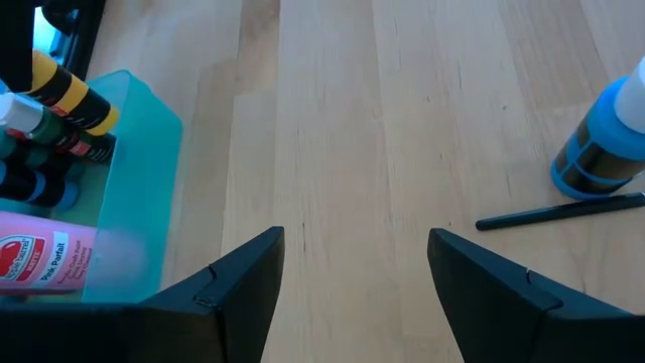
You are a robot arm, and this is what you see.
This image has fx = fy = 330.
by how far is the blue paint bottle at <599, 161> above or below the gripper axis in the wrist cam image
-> 0.016 m up
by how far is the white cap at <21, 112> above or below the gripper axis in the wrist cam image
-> 0.019 m up
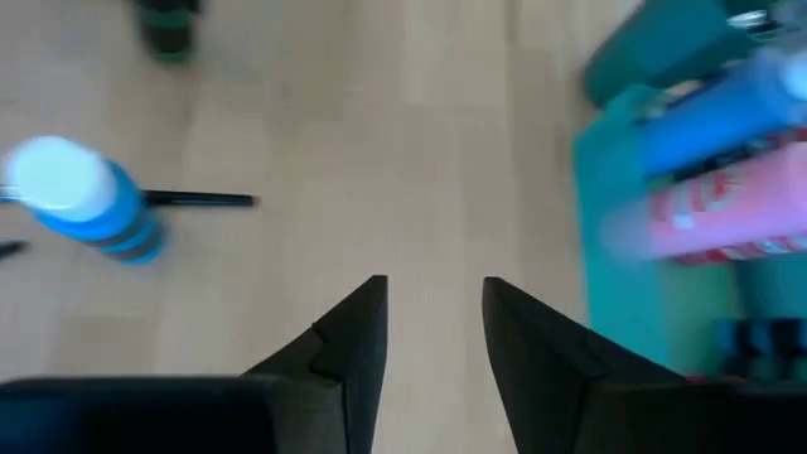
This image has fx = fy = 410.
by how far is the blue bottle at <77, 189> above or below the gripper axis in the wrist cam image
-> 0.018 m up
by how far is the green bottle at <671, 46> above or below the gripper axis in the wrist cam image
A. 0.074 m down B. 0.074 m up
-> B
